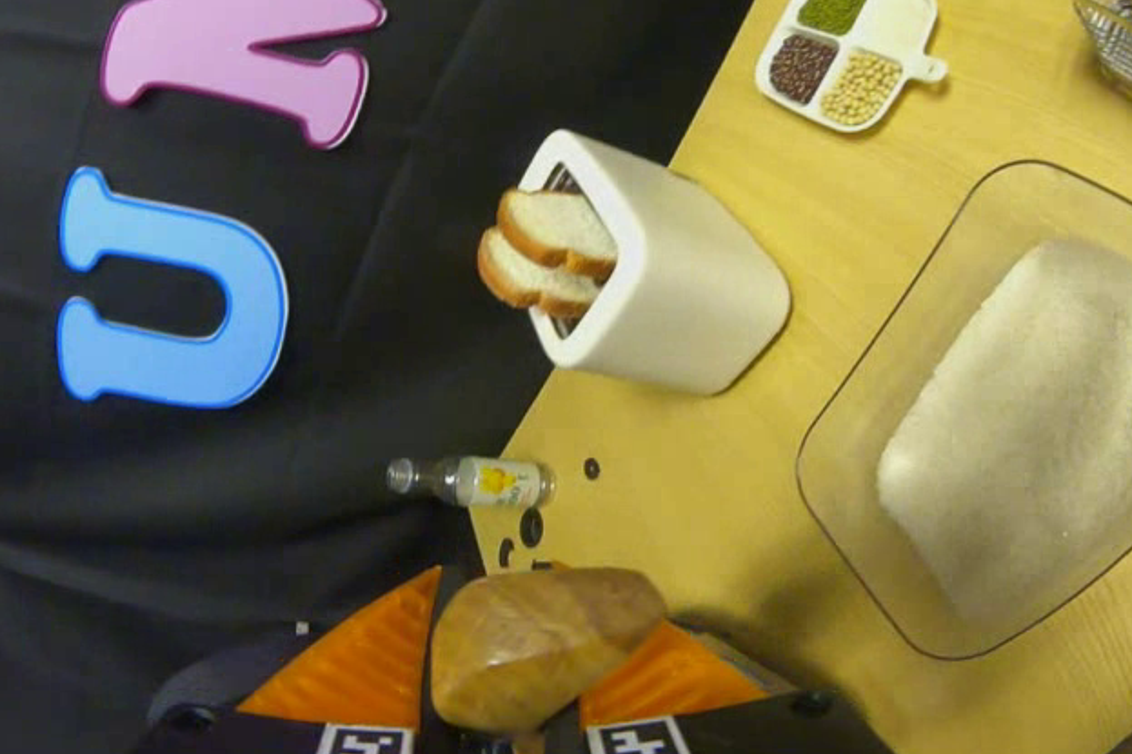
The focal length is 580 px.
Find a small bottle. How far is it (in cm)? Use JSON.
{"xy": [475, 482], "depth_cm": 60.0}
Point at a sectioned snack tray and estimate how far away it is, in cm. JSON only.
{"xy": [894, 22], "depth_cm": 31.0}
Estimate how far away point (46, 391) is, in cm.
58.3
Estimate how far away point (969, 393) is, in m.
0.236
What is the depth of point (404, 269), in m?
0.651
